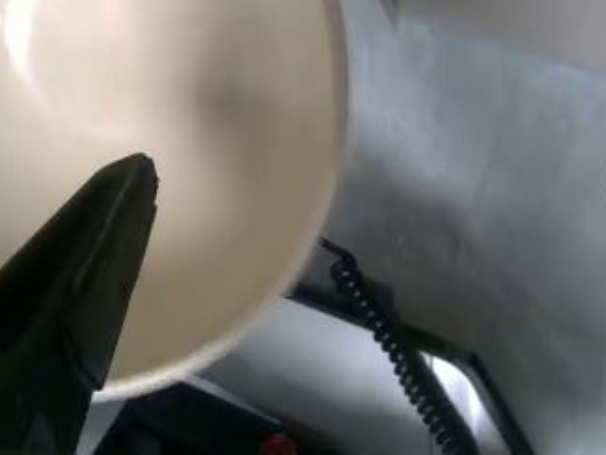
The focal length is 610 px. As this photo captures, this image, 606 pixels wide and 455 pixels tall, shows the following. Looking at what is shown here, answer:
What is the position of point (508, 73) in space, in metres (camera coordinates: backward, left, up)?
(-0.657, -0.229, 0.172)

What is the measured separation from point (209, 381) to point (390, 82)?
1.412 feet

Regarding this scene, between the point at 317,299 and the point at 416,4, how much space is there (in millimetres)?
357

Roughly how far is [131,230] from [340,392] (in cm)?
65.4

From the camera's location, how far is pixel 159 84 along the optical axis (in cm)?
17.1

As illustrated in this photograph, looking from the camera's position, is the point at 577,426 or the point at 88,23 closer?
the point at 88,23

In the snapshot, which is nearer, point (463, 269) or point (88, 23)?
point (88, 23)

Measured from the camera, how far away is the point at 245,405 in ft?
2.557

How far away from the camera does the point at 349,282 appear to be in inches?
28.42

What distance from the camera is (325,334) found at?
726 mm

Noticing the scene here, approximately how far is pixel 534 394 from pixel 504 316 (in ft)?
0.306

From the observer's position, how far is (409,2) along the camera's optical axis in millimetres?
587

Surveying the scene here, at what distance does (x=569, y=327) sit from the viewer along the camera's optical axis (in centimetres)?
66.1

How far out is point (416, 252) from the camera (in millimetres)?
709

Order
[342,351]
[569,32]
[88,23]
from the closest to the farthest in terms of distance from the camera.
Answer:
[88,23]
[569,32]
[342,351]

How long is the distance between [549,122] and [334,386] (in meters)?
0.391

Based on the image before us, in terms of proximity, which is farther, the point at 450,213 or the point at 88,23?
the point at 450,213

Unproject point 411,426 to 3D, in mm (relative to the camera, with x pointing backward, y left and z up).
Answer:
(-697, -123, -223)

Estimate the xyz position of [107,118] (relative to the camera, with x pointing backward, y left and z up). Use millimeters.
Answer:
(-177, 56, 32)

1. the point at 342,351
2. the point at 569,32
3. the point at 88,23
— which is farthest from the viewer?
the point at 342,351

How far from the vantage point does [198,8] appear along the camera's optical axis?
0.534 feet

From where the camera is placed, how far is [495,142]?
66.9 centimetres

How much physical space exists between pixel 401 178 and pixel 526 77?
17.9 cm
